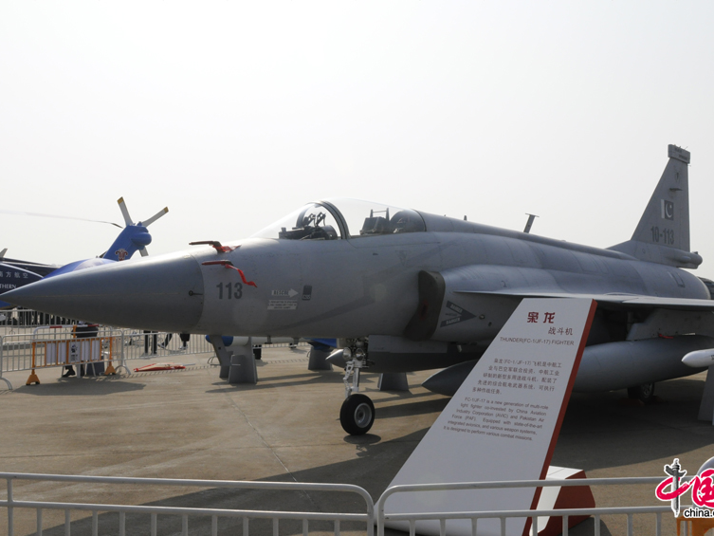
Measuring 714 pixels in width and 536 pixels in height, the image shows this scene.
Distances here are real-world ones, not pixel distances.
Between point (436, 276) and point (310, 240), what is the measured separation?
1.76 m

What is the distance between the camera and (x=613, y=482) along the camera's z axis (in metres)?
2.93

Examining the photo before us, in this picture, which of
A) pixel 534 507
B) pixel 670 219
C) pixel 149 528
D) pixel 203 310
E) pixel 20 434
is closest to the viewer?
pixel 534 507

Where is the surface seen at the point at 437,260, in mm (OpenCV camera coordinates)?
(1103, -103, 8027)

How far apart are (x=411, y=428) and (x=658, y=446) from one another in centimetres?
301

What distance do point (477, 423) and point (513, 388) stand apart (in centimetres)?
36

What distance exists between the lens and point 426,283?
7692 mm

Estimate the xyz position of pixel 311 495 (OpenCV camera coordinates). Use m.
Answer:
(-0.38, 1.92, 5.00)

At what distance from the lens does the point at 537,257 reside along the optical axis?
372 inches

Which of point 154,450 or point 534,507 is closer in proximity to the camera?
point 534,507

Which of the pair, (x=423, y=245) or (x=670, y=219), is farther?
(x=670, y=219)

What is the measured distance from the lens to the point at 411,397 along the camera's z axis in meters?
10.6

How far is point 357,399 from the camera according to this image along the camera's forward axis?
7.17 meters

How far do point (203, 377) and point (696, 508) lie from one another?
39.4 ft

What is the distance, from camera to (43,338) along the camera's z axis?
755 inches

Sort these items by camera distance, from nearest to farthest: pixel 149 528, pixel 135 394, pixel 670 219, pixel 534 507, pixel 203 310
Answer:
pixel 534 507 < pixel 149 528 < pixel 203 310 < pixel 135 394 < pixel 670 219

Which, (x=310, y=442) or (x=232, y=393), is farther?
(x=232, y=393)

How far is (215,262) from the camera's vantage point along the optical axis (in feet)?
20.2

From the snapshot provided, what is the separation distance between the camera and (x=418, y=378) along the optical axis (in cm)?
1348

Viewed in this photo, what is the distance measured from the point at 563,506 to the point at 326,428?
13.8 feet

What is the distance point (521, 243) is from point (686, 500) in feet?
17.1

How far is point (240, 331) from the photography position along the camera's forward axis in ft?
21.4

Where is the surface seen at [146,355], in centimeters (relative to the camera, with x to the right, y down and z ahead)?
(-587, 244, 1663)
